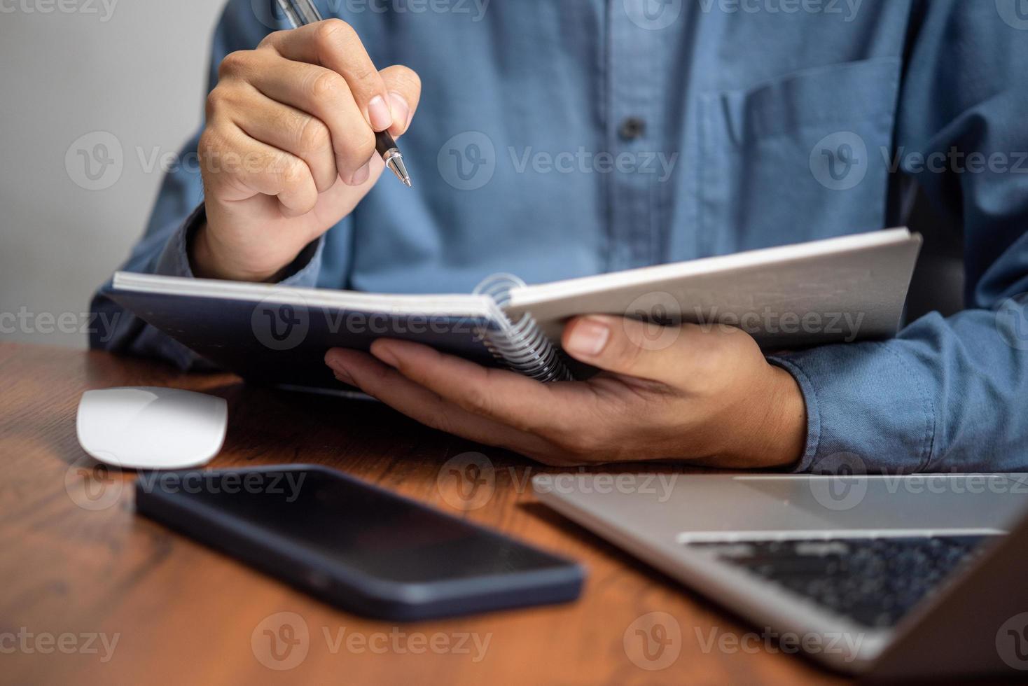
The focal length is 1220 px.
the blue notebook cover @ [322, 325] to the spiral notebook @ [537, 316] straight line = 9.6 centimetres.
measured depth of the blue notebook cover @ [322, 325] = 48.8 centimetres.
